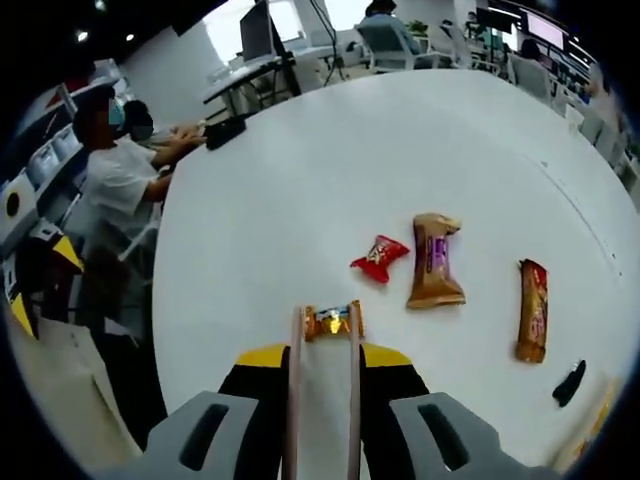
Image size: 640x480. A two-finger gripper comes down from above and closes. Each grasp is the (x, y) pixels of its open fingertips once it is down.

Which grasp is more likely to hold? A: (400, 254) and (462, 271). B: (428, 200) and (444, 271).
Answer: A

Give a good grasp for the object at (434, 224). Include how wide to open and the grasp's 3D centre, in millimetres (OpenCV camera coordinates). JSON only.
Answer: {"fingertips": [[402, 254], [457, 261]], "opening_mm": 46, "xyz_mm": [83, 8, 149]}

